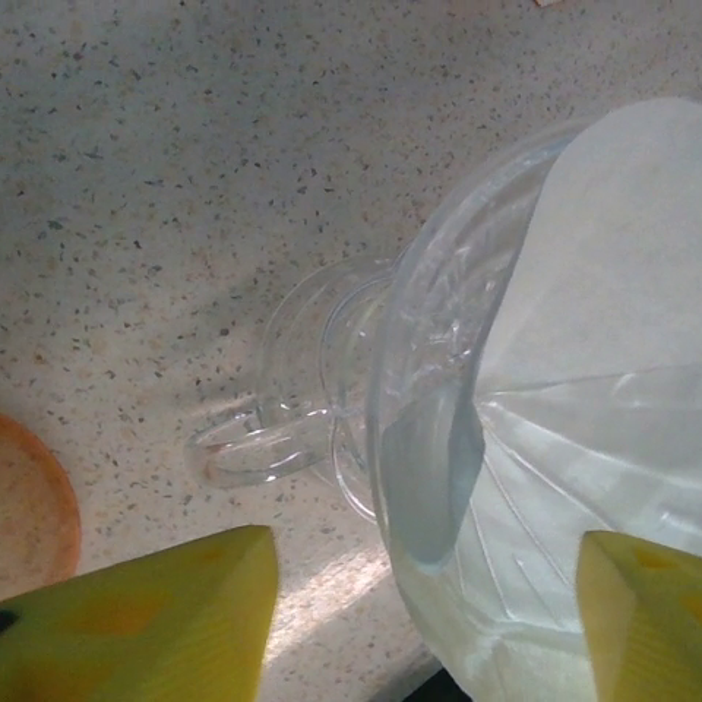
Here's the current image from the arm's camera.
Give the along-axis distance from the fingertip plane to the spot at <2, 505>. Roughly 88 millimetres.
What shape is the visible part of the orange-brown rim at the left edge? A curved arc
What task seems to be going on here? The gripper seems to be setting up a pour-over coffee maker with a paper filter.
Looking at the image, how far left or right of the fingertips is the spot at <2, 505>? 155 millimetres to the left.
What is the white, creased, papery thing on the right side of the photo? It looks like a paper coffee filter.
